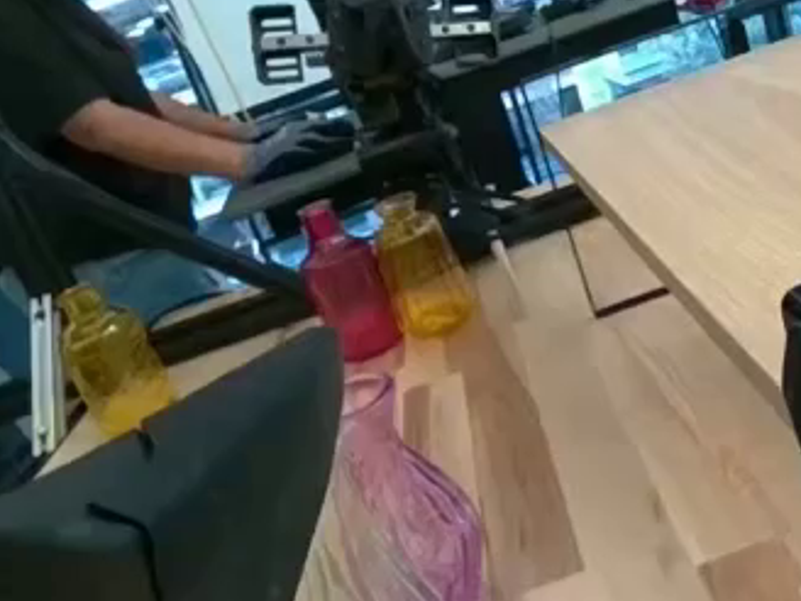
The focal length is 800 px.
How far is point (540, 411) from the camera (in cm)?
48.3
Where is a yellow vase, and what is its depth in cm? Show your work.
Position in the image: (423, 272)
Opposite edges: (395, 195), (446, 333)
Apparent span = √((446 − 395)² + (333 − 195)²) = 147 px
True span ≈ 12.6 cm
Depth = focal length × true span ÷ apparent span = 800 × 12.6 ÷ 147 = 68.6 cm
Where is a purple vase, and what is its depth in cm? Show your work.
Position in the image: (418, 504)
Opposite edges: (375, 521), (444, 476)
Apparent span = √((444 − 375)² + (521 − 476)²) = 82 px
True span ≈ 4.6 cm
Depth = focal length × true span ÷ apparent span = 800 × 4.6 ÷ 82 = 44.9 cm
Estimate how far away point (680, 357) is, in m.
0.488
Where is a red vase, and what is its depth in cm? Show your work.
Position in the image: (343, 277)
Opposite edges: (317, 201), (369, 357)
Apparent span = √((369 − 317)² + (357 − 201)²) = 164 px
True span ≈ 13.4 cm
Depth = focal length × true span ÷ apparent span = 800 × 13.4 ÷ 164 = 65.4 cm
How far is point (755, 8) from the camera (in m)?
2.646
